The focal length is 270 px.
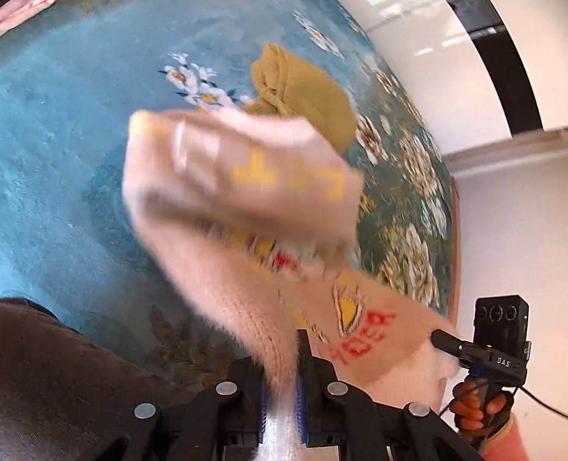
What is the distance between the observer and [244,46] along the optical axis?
0.391m

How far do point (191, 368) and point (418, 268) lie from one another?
577mm

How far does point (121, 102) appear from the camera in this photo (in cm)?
25.3

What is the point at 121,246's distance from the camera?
23.2cm

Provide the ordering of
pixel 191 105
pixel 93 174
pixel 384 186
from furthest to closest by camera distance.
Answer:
pixel 384 186
pixel 191 105
pixel 93 174

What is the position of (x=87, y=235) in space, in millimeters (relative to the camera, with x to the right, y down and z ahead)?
(-193, -2, 211)

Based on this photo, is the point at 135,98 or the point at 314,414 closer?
the point at 314,414

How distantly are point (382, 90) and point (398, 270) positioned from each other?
0.543 meters

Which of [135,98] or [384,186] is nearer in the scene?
[135,98]

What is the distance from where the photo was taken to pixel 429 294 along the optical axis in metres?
0.647

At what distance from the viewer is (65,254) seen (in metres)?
0.193

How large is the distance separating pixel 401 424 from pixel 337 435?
19mm

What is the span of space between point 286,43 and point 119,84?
0.362 meters

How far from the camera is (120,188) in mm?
241

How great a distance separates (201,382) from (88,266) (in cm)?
17.2

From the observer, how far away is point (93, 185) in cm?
22.3

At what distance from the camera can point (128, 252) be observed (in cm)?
23.5

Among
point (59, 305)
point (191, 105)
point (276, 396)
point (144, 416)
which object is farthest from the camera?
point (191, 105)

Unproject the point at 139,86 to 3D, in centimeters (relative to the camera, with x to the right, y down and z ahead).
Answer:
(-18.1, -19.3, 26.9)

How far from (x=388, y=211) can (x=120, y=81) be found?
54.4 cm

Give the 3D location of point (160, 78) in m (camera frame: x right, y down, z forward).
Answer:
(-0.161, -0.211, 0.290)

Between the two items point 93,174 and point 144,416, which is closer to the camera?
point 144,416

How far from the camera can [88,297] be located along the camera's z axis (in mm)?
199
